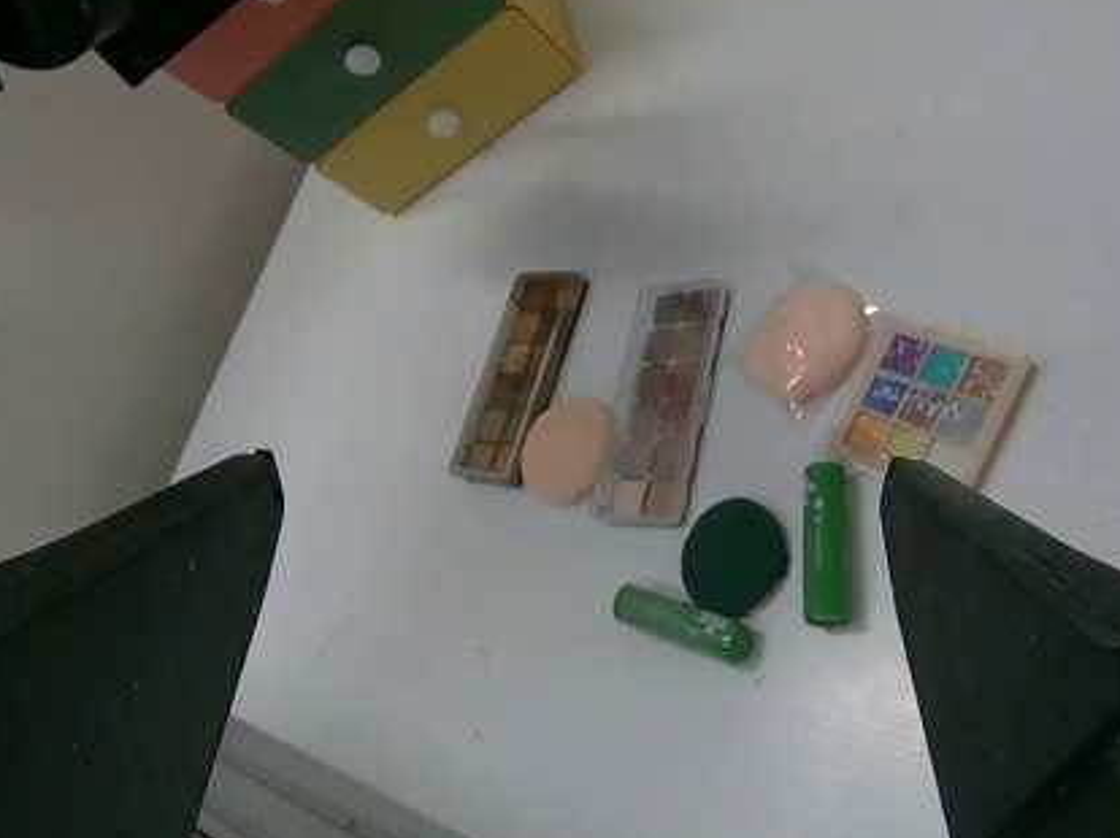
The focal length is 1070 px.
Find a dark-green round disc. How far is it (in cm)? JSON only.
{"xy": [734, 555], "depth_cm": 46.9}
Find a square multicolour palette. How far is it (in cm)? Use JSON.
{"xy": [937, 396], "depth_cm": 44.4}
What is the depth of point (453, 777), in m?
0.524
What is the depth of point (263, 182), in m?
0.935
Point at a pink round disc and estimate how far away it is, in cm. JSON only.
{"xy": [804, 341], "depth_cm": 49.1}
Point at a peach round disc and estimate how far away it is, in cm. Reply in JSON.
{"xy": [569, 441], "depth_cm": 55.8}
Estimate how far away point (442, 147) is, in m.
0.734
